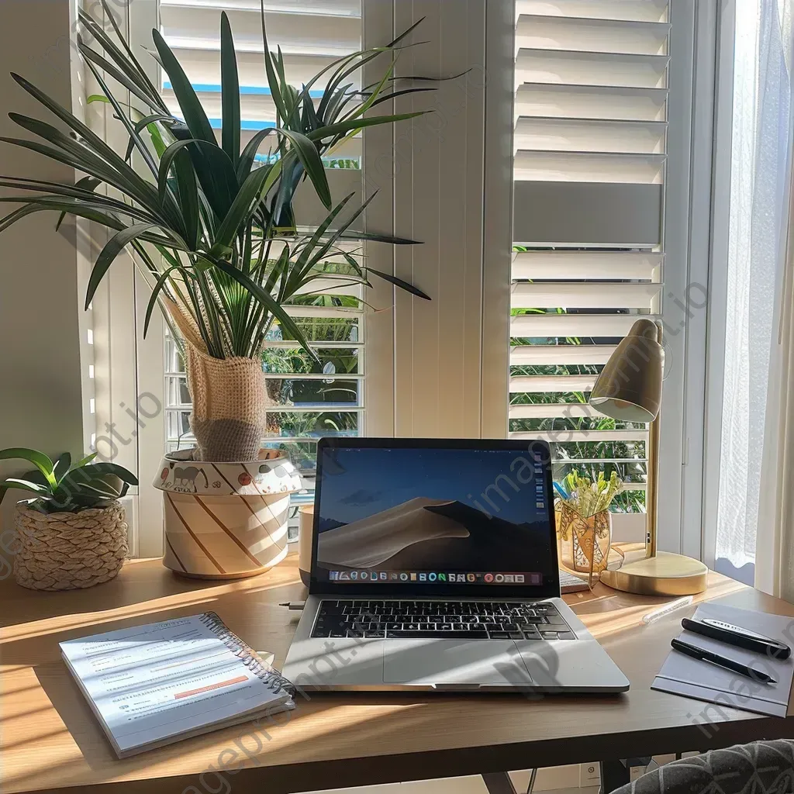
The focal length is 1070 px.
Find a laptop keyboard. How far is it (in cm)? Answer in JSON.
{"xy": [440, 621], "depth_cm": 104.3}
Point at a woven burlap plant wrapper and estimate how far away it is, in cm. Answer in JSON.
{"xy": [223, 398], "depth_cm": 118.7}
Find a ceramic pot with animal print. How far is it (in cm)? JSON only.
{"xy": [226, 513], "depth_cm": 116.9}
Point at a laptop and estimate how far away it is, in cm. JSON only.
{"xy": [440, 574], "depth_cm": 111.2}
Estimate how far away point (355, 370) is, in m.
1.36
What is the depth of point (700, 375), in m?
1.41
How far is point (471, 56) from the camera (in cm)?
132.5
